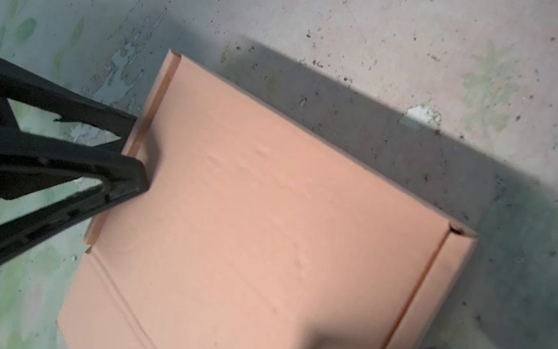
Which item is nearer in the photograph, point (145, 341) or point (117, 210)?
point (145, 341)

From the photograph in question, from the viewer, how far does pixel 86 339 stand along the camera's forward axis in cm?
17.3

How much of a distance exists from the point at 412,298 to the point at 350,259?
2.1 cm

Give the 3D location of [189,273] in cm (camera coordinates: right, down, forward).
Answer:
(-3.3, 3.6, 13.6)

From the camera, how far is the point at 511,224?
0.103 metres

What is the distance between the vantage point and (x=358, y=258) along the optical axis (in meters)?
0.093

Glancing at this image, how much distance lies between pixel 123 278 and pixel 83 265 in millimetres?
35

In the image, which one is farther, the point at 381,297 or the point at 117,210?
the point at 117,210

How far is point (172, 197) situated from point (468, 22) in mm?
144

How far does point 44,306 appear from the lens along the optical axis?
0.294 meters

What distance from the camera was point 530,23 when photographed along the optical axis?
0.358ft

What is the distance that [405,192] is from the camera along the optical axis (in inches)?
3.48

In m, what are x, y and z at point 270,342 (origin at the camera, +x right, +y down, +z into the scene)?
(-0.002, 0.051, 0.107)

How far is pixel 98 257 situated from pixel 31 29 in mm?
337

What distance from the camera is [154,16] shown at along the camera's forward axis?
0.893 feet

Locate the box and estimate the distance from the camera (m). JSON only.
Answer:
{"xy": [262, 230], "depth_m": 0.118}

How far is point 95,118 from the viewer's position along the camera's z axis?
18.1cm

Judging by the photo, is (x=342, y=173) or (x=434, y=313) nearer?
(x=434, y=313)
